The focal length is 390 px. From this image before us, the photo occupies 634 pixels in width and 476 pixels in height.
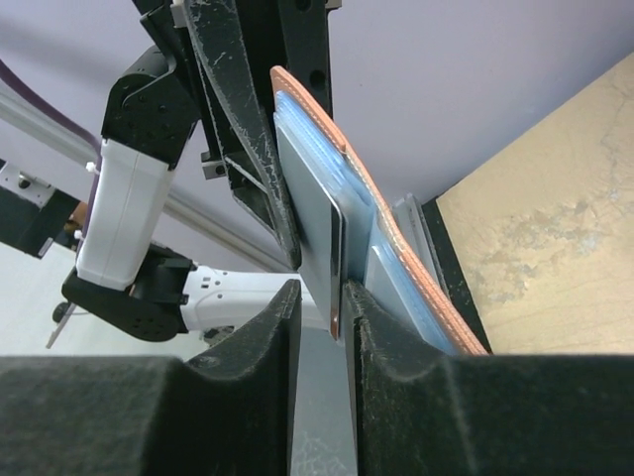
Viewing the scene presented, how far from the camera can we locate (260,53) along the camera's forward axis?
0.180m

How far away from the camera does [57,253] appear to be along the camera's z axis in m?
2.652

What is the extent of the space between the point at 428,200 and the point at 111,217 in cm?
55.0

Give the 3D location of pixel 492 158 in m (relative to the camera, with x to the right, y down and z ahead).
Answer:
(0.272, -0.137, 0.622)

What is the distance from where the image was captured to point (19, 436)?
0.100ft

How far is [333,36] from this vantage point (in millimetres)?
541

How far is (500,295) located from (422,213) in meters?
0.250

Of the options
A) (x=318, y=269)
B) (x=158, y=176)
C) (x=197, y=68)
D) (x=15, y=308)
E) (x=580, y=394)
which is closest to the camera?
(x=580, y=394)

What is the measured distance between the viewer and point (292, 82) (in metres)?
0.147

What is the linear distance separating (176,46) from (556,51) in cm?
53.7

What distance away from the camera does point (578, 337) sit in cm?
39.2

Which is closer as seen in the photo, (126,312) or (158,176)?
(158,176)

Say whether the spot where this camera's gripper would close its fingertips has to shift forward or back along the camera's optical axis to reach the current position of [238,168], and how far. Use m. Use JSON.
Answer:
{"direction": "forward", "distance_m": 0.052}

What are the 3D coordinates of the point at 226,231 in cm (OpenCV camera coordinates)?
(-18.8, -2.3, 75.3)

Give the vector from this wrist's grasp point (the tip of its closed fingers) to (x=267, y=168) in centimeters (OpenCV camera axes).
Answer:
(-2.3, -4.8, 1.8)

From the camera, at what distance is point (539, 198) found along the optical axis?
51.2cm

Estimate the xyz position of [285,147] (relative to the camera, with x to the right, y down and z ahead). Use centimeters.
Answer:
(-1.5, -3.8, 15.4)

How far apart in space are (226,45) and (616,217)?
0.450 metres

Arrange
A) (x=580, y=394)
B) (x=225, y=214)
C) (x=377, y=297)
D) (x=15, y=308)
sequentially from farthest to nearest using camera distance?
(x=15, y=308) → (x=225, y=214) → (x=377, y=297) → (x=580, y=394)

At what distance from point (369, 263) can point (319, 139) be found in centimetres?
4.6

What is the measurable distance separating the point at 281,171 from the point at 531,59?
55.1 cm

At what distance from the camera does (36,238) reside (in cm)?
101.1

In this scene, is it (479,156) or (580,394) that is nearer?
(580,394)

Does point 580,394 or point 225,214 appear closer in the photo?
point 580,394

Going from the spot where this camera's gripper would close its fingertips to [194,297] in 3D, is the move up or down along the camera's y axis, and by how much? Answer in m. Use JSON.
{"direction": "down", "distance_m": 0.045}

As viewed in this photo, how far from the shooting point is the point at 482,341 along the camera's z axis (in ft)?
1.552

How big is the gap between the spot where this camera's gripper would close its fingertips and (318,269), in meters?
0.016
